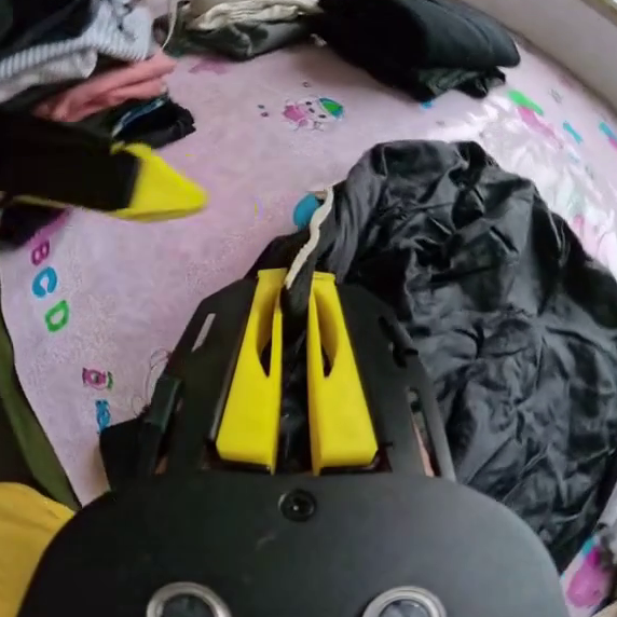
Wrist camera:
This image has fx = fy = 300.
Query: The spot at <113, 297> vs the spot at <215, 197>: is the first one farther from the camera?
A. Yes
B. No
Result: B
Query: The spot at <403, 63> vs the spot at <164, 279>: is the first one farther from the camera?
A. Yes
B. No
Result: A
Query: What's the 3D distance the spot at <164, 279> to the spot at <403, 63>?
A. 14.8 cm
B. 135.5 cm
C. 64.8 cm
D. 31.0 cm
Result: C
Query: Would the spot at <209, 103> be more than 20 cm from the camera in this shot?
A. Yes
B. No
Result: A
Query: Between the spot at <529, 176> and the spot at <209, 103>, how far is it?
A. 69.1 cm
B. 33.6 cm
Result: A
